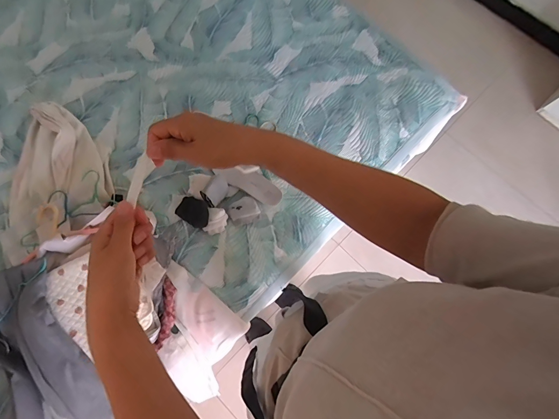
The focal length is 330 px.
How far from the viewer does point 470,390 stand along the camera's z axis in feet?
0.683

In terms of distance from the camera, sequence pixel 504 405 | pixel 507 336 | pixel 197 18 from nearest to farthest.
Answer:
pixel 504 405 → pixel 507 336 → pixel 197 18

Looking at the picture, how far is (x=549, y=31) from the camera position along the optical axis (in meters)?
1.704

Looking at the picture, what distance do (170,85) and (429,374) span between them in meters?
1.123

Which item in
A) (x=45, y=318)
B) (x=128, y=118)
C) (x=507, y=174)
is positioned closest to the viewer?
(x=45, y=318)

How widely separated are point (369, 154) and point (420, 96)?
9.80 inches

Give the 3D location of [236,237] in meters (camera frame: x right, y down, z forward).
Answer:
(-0.134, 0.083, 0.965)

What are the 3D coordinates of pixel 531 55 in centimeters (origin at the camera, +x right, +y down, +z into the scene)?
(123.3, -76.4, 176.5)

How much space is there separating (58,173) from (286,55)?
851mm

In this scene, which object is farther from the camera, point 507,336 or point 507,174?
point 507,174

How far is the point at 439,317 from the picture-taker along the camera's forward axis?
0.250m

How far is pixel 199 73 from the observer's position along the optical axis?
3.645 feet

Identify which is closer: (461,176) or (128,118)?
(128,118)

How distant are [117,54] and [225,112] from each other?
0.449 meters

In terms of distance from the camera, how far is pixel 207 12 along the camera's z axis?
120.6 cm

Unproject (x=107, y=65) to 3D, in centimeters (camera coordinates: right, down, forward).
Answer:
(-60.5, -50.7, 108.0)

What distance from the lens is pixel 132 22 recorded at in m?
1.148

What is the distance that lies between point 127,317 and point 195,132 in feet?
0.642

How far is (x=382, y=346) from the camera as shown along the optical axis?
253 millimetres

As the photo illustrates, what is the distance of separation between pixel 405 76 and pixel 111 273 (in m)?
1.184

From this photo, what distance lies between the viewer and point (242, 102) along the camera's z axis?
1.119 m

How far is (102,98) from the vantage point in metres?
1.044

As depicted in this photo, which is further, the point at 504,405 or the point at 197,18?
the point at 197,18
